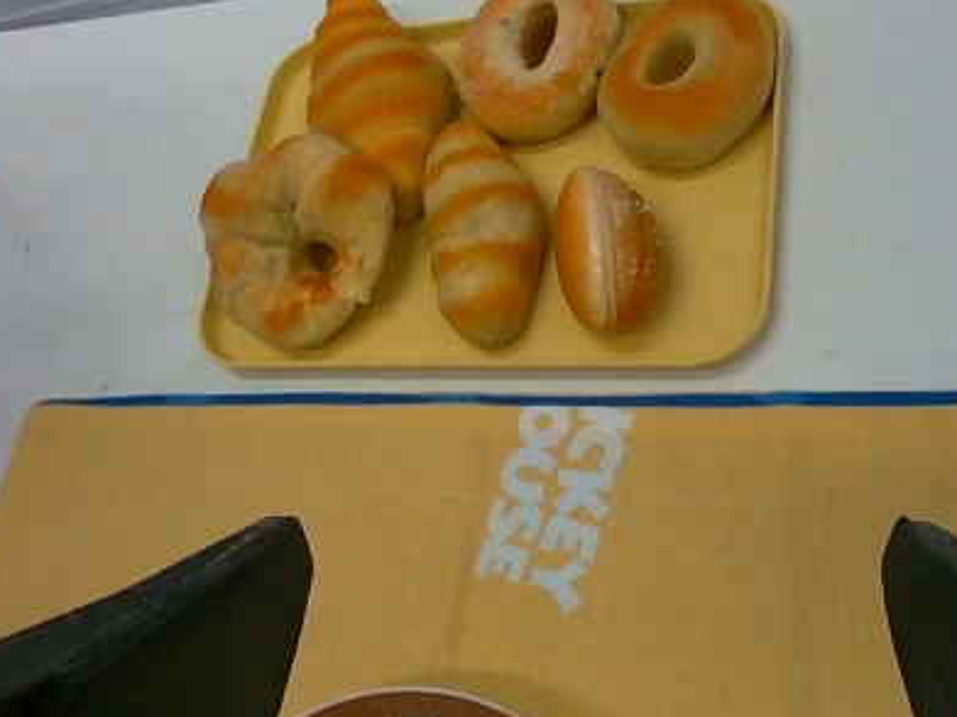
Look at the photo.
Input: Gust hitting the round knotted bun on its outward-facing side: would it move right or left in the photo? Format: JSON
Output: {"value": "right"}
Input: Using pixel coordinates with the origin at the top-left corner, does the round knotted bun have a smaller x value than the small oval roll seen at [605, 241]? Format: JSON
Output: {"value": "yes"}
